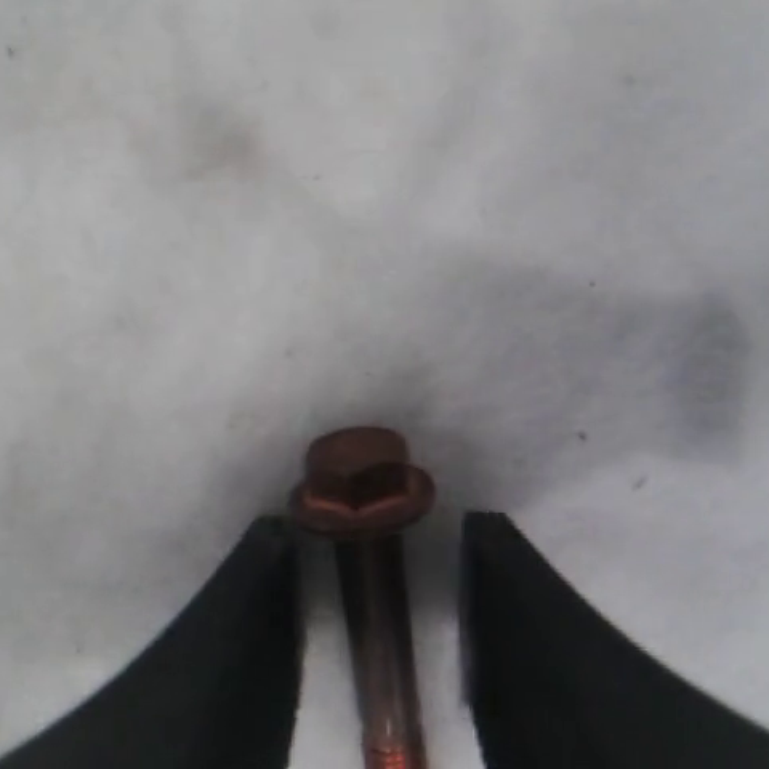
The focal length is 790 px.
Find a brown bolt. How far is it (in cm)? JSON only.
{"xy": [361, 495], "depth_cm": 10.8}
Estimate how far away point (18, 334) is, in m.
0.108
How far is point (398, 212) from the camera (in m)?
0.109
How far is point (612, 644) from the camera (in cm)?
7.9
